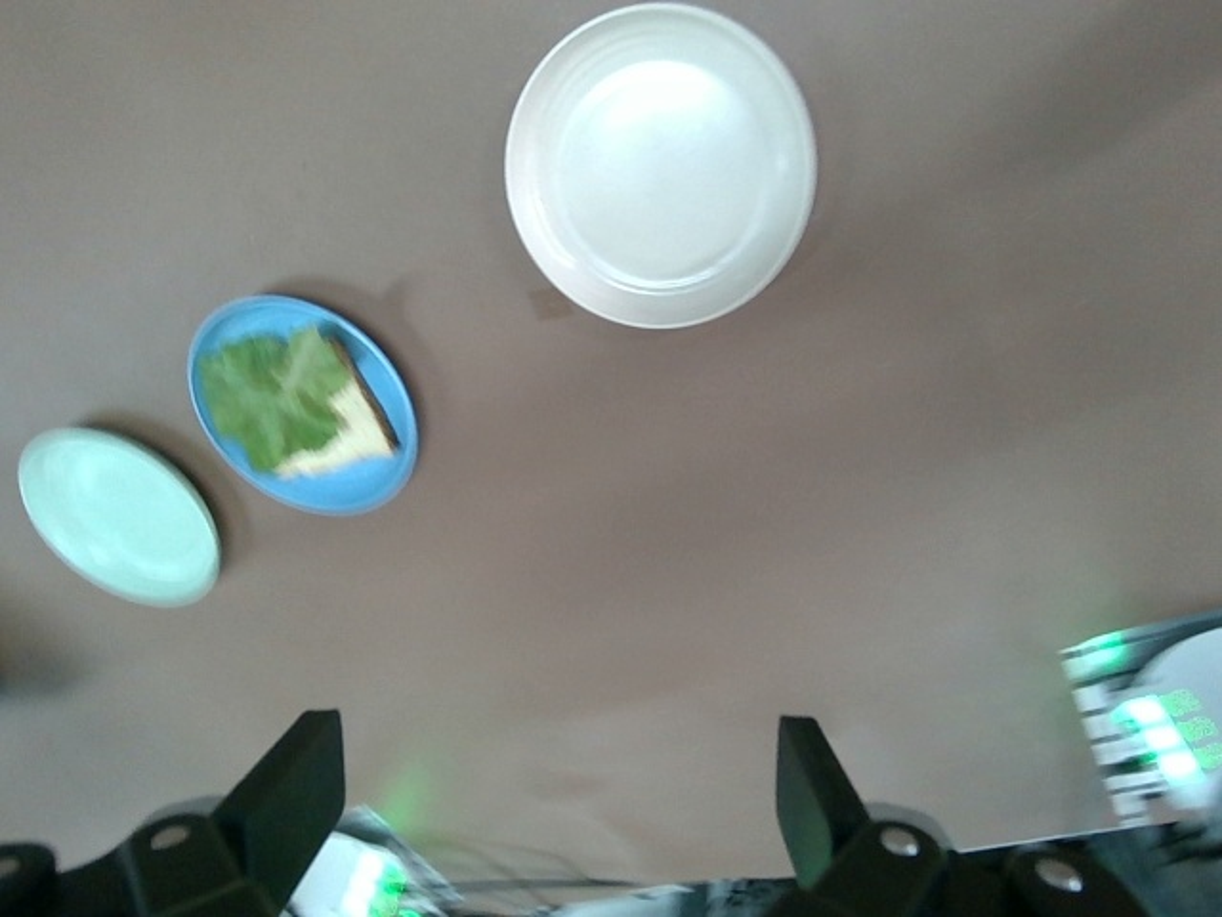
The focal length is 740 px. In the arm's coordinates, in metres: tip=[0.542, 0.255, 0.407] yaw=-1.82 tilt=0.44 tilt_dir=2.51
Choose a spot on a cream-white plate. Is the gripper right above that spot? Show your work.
Cream-white plate: pixel (663, 163)
Spot straight below the gripper: (693, 255)
Offset right in the image ≈ -0.023 m
Offset up in the image ≈ 0.060 m
Image right, in the arm's axes = (cos(yaw), sin(yaw)) = (cos(-1.82), sin(-1.82)) = (-0.247, -0.969)
Image up, in the arm's axes = (-sin(yaw), cos(yaw)) = (0.969, -0.247)
Move = offset right · image right + offset up · image up = -0.023 · (-0.247, -0.969) + 0.060 · (0.969, -0.247) = (0.064, 0.007) m
Goal = tip + move = (0.542, 0.255) + (0.064, 0.007) = (0.606, 0.262) m
Length of the move = √(0.064² + 0.007²) = 0.064 m
Lined up (within 0.02 m)? 0.064 ≥ 0.02, so no
